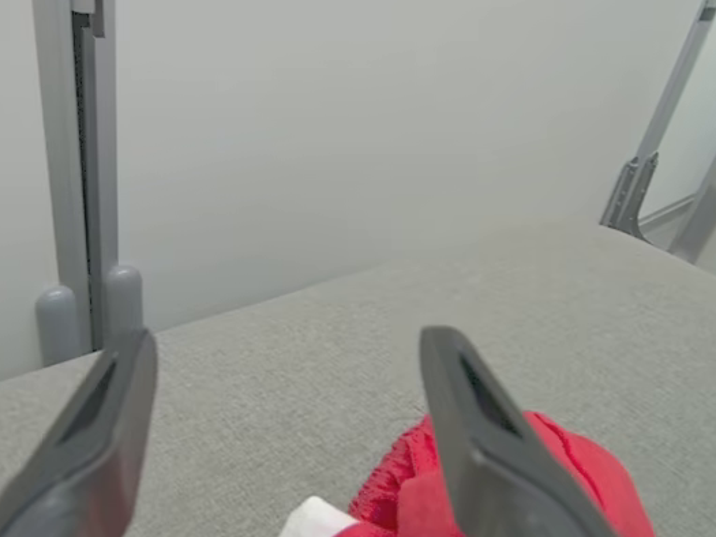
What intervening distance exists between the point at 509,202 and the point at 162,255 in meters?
0.573

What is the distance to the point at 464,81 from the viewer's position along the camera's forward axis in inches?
33.08

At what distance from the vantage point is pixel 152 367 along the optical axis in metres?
0.100

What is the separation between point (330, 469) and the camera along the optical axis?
319 mm

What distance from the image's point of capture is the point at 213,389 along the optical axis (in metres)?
0.363

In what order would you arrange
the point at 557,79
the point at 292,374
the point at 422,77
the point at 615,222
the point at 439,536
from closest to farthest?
1. the point at 439,536
2. the point at 292,374
3. the point at 422,77
4. the point at 557,79
5. the point at 615,222

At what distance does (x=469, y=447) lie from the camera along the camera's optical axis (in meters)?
0.082

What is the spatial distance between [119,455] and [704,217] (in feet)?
4.017

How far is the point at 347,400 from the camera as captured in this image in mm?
366

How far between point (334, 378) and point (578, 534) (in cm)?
31.8

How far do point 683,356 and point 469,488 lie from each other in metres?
0.428

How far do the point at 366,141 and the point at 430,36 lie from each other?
5.42 inches

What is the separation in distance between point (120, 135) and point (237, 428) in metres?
0.357

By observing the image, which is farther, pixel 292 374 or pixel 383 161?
pixel 383 161

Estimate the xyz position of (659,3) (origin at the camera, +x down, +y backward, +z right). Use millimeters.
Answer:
(-391, -1012, 443)

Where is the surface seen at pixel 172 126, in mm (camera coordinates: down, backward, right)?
(-134, -618, -174)

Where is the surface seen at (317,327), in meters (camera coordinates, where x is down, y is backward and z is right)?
(0.039, -0.433, -0.027)

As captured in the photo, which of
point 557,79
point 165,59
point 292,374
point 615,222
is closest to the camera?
point 292,374

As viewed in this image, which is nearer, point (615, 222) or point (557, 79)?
point (557, 79)

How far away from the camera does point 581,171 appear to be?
3.720 ft

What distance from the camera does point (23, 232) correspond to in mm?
559

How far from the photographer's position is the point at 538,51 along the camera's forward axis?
0.896m
